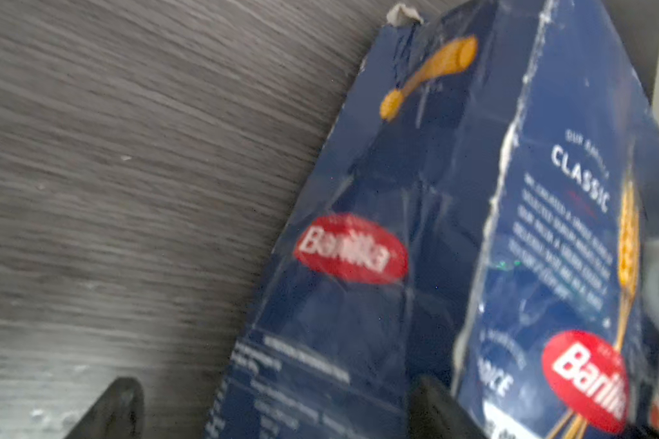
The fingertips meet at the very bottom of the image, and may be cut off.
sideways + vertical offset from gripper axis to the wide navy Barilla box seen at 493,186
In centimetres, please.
5.4 centimeters right and 3.6 centimeters up, then it's aligned.
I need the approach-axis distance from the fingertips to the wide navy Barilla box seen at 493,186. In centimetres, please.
Around 2.8 centimeters to go.
